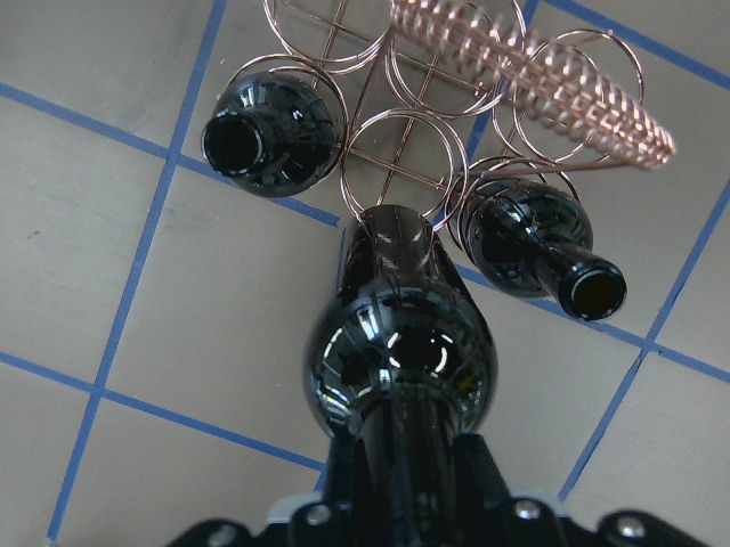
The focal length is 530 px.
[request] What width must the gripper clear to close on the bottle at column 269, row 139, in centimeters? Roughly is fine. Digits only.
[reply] 7
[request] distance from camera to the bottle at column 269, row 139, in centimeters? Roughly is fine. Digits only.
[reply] 22
